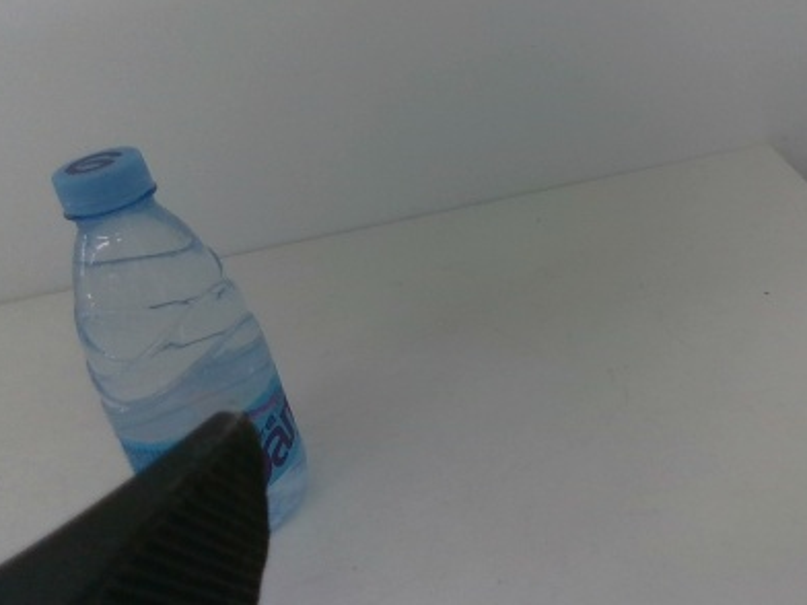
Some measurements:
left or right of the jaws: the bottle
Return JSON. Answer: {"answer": "left"}
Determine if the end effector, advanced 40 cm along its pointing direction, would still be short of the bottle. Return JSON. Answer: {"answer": false}
